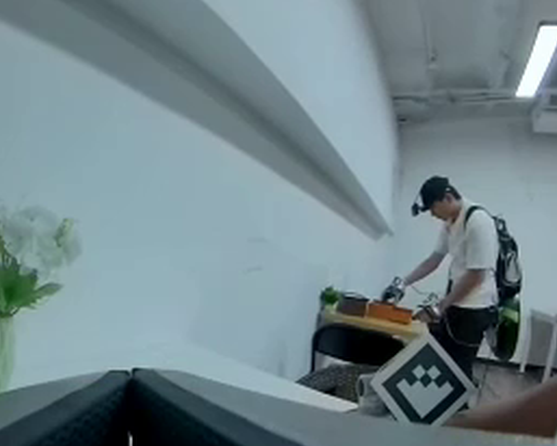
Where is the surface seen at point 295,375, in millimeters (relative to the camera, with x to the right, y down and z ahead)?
(136, 850, 1851)

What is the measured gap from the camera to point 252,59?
2.566 feet

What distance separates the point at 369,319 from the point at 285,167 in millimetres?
1229

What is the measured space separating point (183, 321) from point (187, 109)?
21.94 inches

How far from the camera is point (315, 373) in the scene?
4.066 ft

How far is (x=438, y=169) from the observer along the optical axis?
452.8cm

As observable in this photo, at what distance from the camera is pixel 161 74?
2.258 ft

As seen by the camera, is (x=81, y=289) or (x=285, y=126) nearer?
(x=81, y=289)

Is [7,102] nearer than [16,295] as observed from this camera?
No

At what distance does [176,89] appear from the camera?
0.741 meters

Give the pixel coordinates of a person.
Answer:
(460, 276)

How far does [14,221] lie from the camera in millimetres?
284

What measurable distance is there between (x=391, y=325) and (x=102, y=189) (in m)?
1.986

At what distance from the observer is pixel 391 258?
4.598m

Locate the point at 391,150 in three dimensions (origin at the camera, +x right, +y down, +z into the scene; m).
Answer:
(1.274, -0.778, 3.825)

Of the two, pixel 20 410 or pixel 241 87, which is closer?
pixel 20 410

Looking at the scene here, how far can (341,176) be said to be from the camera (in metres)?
1.921

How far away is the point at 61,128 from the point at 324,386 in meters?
1.201
